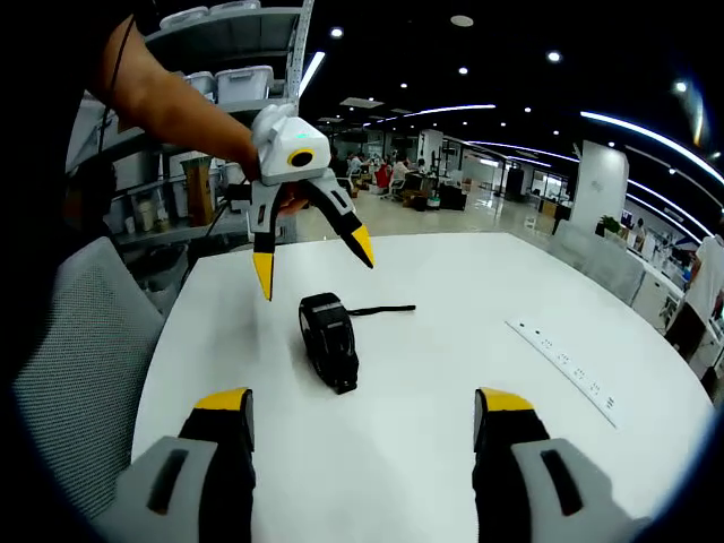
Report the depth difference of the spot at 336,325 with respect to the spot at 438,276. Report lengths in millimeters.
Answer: -276 millimetres
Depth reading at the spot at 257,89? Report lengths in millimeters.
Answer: 861 millimetres
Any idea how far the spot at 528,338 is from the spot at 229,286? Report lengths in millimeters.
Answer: 561 millimetres
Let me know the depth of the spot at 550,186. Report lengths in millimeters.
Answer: 4296 millimetres
